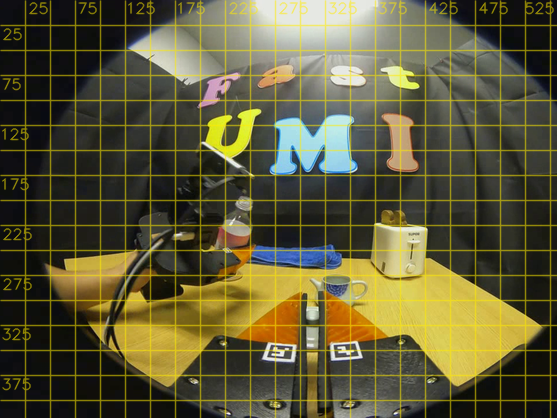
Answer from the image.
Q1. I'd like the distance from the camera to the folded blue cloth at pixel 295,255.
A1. 63.1 centimetres

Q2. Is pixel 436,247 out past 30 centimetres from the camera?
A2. yes

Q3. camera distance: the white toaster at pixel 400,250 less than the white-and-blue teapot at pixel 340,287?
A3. no

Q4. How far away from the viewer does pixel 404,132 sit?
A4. 60.8 centimetres

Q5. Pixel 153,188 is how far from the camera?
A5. 86.8 centimetres

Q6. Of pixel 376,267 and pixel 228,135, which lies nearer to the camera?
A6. pixel 376,267

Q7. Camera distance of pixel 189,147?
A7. 89.1 centimetres

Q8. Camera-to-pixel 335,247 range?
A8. 69.4 centimetres

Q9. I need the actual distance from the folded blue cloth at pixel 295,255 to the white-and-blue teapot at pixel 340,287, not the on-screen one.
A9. 34.3 centimetres

